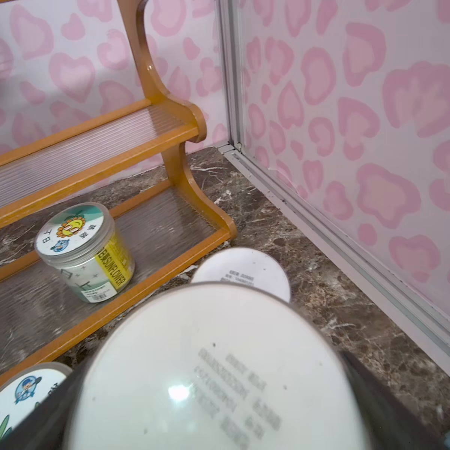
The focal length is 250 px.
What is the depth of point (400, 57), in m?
0.27
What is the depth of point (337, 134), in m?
0.38
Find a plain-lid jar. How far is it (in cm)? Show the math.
Position in the image: (206, 370)
Opposite edges: (89, 366), (342, 366)
Apparent span = 342 − 89 = 253 px
True span ≈ 8.0 cm
Distance from the camera = focal length × true span ÷ apparent span = 250 × 8.0 ÷ 253 = 7.9 cm
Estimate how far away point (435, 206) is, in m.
0.29
